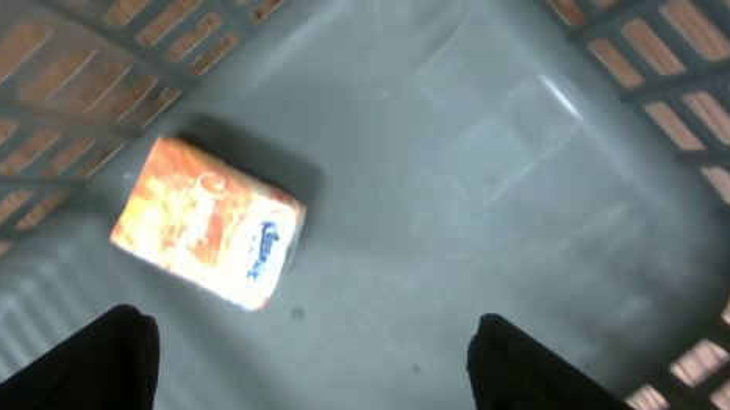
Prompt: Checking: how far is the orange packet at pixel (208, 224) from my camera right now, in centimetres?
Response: 22.6 cm.

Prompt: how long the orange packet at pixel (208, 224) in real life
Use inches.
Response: 2.9 in.

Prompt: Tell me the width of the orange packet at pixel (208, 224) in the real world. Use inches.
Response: 2.1 in.

